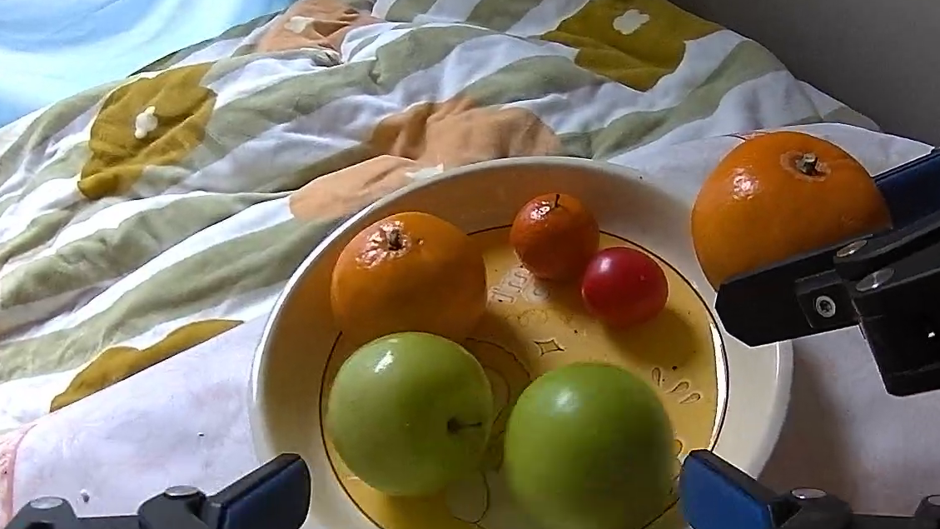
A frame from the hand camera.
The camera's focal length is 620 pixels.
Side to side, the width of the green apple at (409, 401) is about 0.052 m.
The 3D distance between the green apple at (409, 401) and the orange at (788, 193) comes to 0.120 m.
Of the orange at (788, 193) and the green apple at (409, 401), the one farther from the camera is the green apple.
